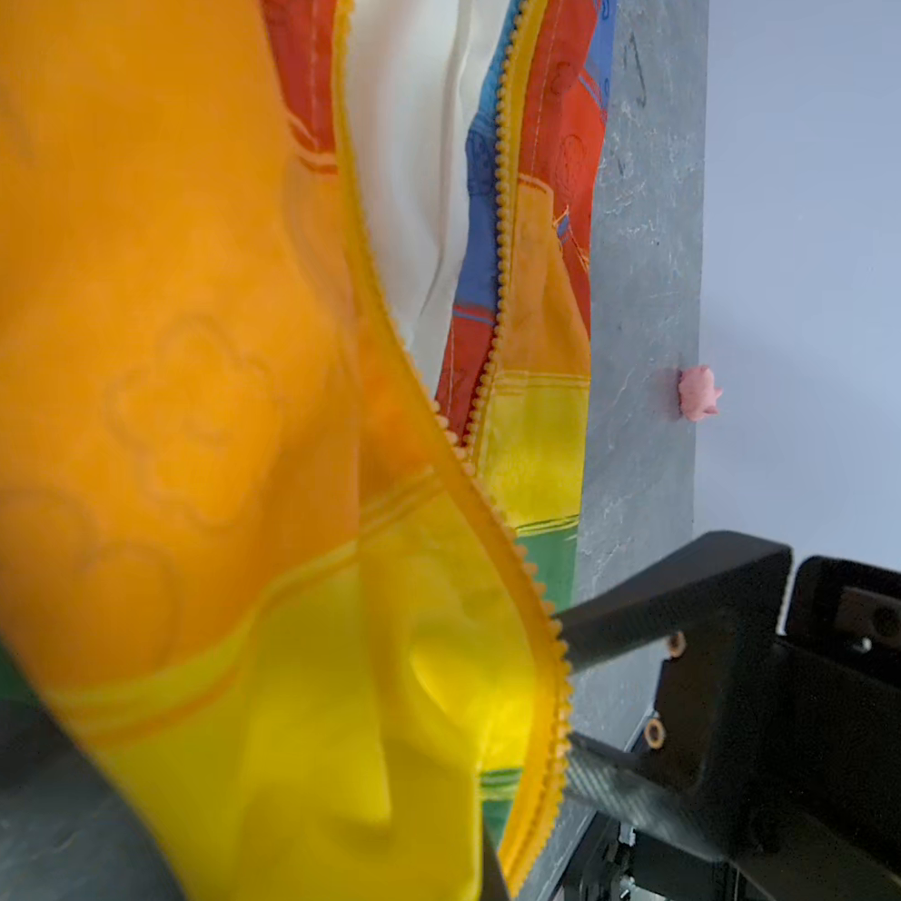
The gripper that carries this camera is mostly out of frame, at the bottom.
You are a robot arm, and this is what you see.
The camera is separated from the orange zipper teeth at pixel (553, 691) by 0.100 m.
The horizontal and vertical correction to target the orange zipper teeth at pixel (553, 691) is 0.022 m to the right and 0.017 m up.
